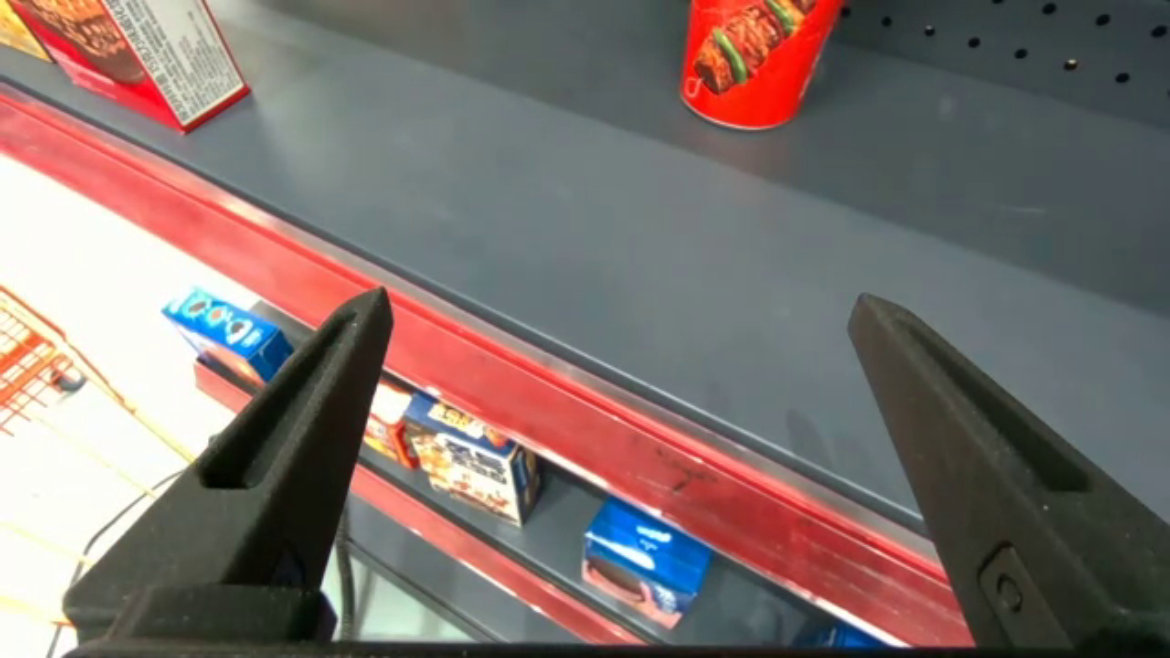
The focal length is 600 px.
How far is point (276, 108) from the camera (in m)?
0.347
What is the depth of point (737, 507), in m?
0.247
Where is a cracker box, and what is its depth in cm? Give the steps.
Location: (478, 465)
Edges: (406, 429), (534, 493)
Size in the image = √((534 - 406)² + (493 - 429)²) = 143 px
Real size ≈ 13.3 cm
Distance from the camera = focal length × real size / size in the image = 600 × 13.3 / 143 = 55.8 cm
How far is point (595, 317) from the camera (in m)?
0.270
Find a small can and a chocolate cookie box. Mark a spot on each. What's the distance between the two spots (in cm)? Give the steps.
Small can: at (754, 37), depth ≈ 30.5 cm
Chocolate cookie box: at (648, 563), depth ≈ 45.6 cm
Difference across the image ≈ 33.4 cm
Depth difference = 45.6 - 30.5 = 15.1 cm
Total distance = √(difference across the image² + depth difference²) = √(33.4² + 15.1²) = 36.7 cm
